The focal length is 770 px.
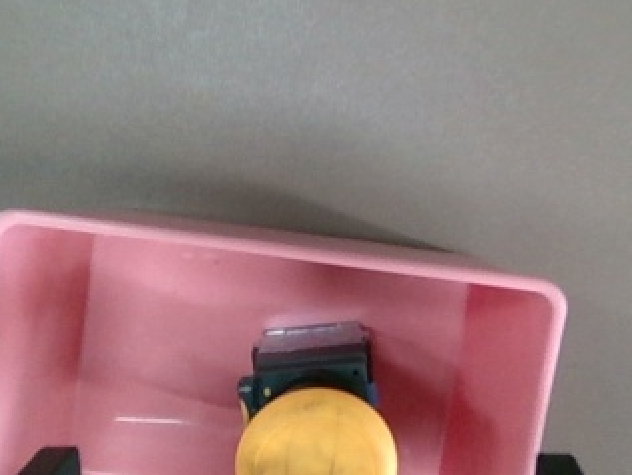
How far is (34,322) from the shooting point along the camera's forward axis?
0.22 metres

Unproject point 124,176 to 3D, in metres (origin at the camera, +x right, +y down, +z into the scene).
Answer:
(-0.062, -0.020, 0.255)

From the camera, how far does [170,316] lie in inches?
10.31

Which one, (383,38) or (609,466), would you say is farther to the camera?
(609,466)

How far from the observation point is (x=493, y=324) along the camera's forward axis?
0.24 m

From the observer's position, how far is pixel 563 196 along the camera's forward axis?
0.26 meters

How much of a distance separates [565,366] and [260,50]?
15.1 cm

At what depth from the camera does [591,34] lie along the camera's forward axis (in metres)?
0.25

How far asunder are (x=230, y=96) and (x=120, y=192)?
4.8 cm

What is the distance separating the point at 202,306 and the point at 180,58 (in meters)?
0.08

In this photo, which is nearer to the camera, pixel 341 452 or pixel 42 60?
pixel 341 452

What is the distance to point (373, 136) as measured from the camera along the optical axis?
0.836 feet

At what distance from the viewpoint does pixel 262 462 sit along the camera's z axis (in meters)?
0.19

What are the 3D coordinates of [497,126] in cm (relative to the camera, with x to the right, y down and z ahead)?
(6.1, -3.7, 25.5)

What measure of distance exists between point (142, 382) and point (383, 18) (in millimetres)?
145

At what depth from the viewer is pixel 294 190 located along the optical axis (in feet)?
0.84

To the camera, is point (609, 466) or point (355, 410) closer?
point (355, 410)

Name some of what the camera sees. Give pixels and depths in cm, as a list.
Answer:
- button [316,468]: 18.7 cm
